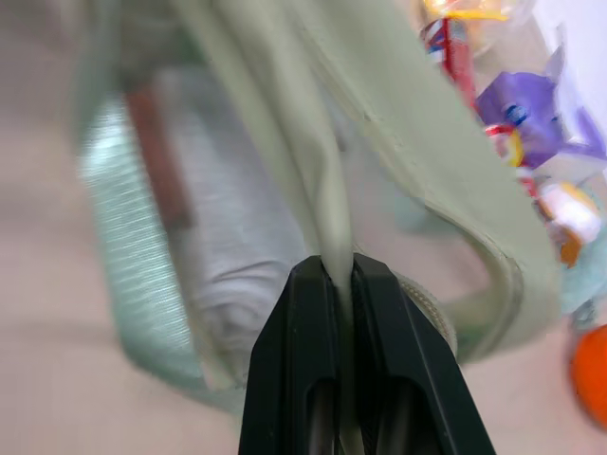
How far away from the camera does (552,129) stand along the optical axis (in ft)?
1.203

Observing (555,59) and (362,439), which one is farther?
(555,59)

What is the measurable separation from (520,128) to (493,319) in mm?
348

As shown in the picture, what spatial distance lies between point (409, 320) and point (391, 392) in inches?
0.53

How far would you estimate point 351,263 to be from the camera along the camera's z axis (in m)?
0.083

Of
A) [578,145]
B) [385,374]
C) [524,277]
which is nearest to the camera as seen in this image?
[385,374]

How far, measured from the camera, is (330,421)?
61 millimetres

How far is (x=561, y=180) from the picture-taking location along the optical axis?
0.378 m

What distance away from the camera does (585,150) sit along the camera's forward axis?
36.7 cm

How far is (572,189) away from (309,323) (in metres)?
0.399

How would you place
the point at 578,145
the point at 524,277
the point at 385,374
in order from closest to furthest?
the point at 385,374 < the point at 524,277 < the point at 578,145

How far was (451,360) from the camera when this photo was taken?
0.064 meters

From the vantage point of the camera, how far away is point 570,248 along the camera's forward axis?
338mm

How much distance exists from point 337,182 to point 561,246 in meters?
0.339

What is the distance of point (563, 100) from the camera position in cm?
36.1

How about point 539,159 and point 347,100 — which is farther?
point 539,159

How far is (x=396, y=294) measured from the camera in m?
0.073

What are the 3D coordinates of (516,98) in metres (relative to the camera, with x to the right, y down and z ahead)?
(0.227, -0.136, 0.391)

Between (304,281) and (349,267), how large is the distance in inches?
0.45

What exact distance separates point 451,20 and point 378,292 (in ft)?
1.366

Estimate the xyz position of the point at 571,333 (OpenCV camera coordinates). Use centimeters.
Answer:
(26.9, 10.5, 36.8)

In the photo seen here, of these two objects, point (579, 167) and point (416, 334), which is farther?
point (579, 167)

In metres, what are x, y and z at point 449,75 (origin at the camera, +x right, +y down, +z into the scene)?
(0.146, -0.149, 0.366)
